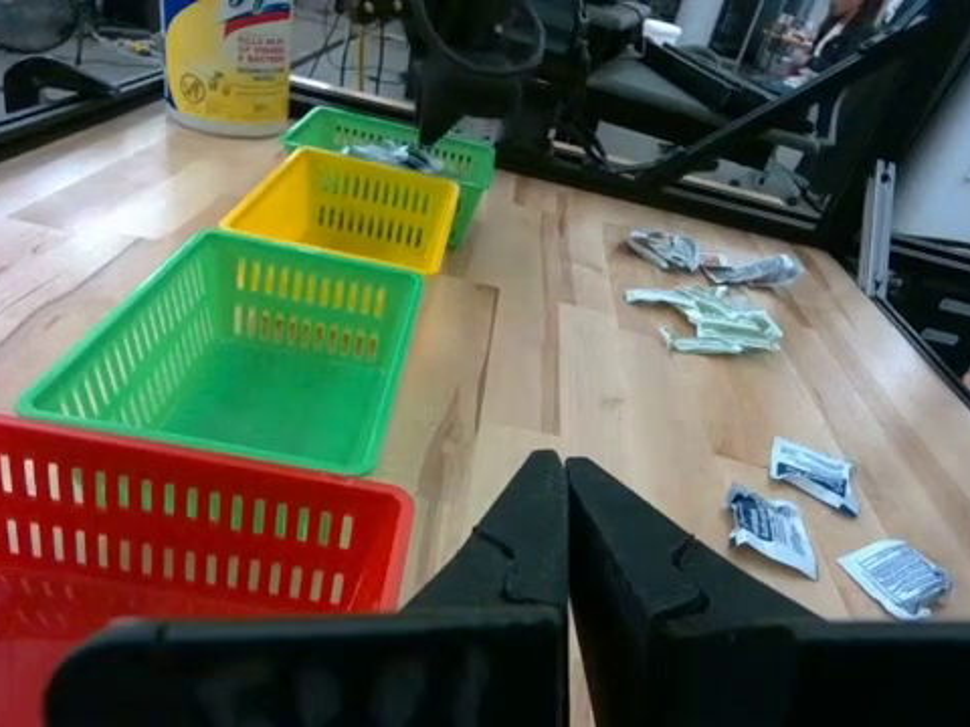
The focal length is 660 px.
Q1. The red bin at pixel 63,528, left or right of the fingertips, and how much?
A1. 16.9 centimetres left

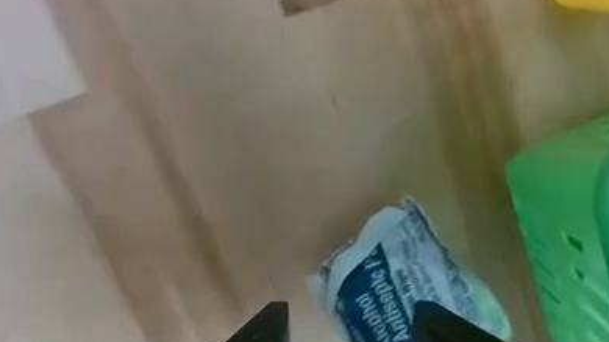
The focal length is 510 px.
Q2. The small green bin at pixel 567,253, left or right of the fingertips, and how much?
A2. 3.6 centimetres right

